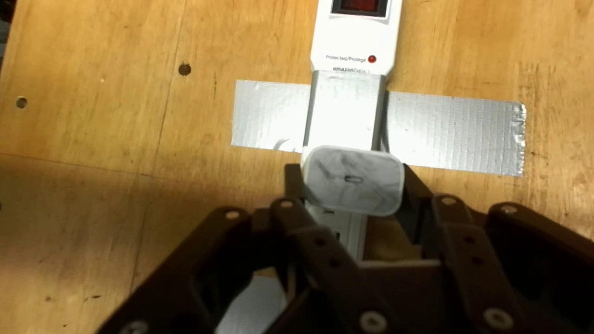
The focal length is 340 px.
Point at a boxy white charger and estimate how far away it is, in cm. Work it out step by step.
Position in the image: (352, 191)
Edges: (302, 174), (403, 186)
Size in the image = sqrt((403 - 302)^2 + (186 - 174)^2) = 102 px
True size ≈ 4.5 cm
Depth = focal length * true size / size in the image = 340 * 4.5 / 102 = 15.0 cm
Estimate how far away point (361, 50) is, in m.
0.205
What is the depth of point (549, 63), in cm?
21.5
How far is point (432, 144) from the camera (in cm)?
22.0
